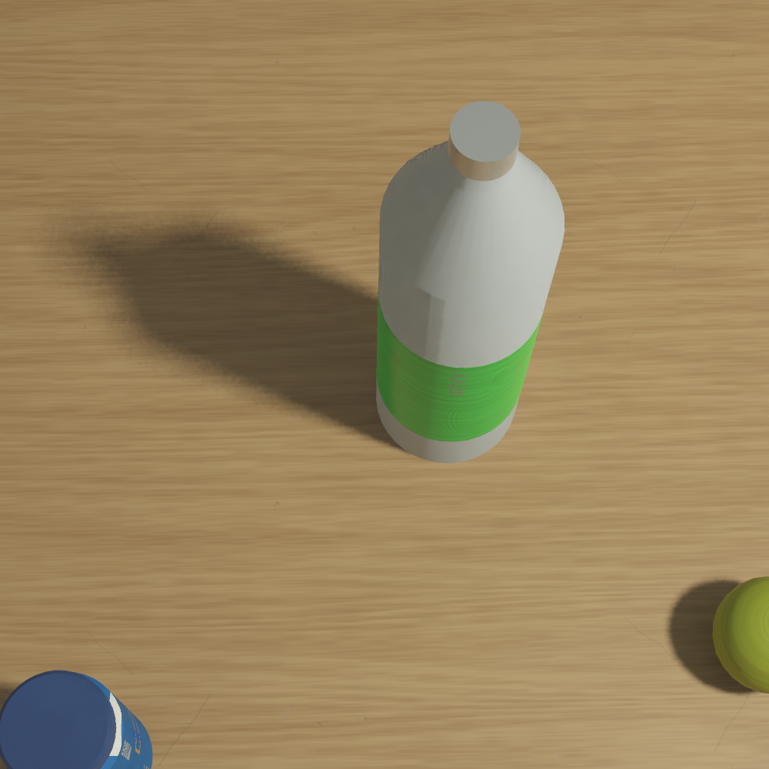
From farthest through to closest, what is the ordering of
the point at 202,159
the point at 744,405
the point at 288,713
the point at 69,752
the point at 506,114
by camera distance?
the point at 202,159 > the point at 744,405 > the point at 288,713 > the point at 69,752 > the point at 506,114

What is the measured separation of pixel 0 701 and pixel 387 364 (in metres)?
0.298

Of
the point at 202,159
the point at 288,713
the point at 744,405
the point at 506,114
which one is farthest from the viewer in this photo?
the point at 202,159

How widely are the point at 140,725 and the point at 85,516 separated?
14.1 centimetres

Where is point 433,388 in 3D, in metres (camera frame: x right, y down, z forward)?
(0.026, 0.002, 0.757)

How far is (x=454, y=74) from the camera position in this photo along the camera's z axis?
3.188 feet

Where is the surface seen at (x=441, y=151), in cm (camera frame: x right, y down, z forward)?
(2.5, -10.4, 62.6)

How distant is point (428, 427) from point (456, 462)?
0.061m

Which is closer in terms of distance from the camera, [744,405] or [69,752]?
[69,752]

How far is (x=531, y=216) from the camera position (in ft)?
2.083

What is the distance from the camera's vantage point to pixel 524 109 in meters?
0.962

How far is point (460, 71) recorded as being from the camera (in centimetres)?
97.3

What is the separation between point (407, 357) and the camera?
73.8cm

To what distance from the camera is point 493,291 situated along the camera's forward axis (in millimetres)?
648

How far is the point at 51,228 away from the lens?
3.031 feet

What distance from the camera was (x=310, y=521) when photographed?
0.852m

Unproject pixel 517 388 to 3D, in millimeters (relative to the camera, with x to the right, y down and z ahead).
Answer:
(75, 2, 801)

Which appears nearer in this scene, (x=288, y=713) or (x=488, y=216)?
(x=488, y=216)

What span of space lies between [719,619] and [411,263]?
29.6 centimetres

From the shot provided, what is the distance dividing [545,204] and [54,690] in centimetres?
33.2

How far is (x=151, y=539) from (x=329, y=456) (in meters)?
0.119

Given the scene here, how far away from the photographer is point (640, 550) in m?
0.848

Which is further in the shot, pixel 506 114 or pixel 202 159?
pixel 202 159
